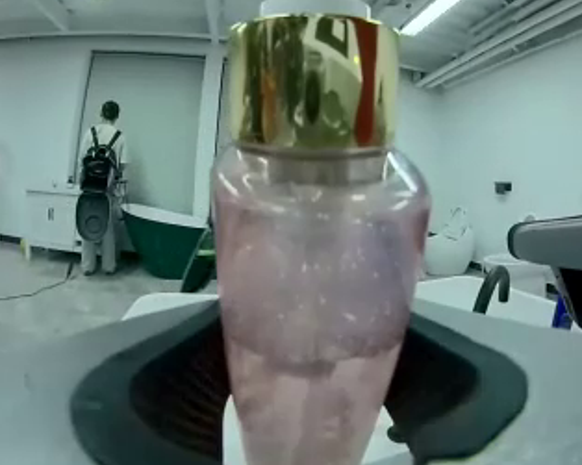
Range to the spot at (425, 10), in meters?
1.937 m.

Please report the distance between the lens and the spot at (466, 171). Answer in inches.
136.4 in.

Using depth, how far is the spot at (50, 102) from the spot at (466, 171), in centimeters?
559.6 cm.

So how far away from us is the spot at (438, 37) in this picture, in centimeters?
279.0 cm.

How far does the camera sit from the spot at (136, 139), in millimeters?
3070 mm.

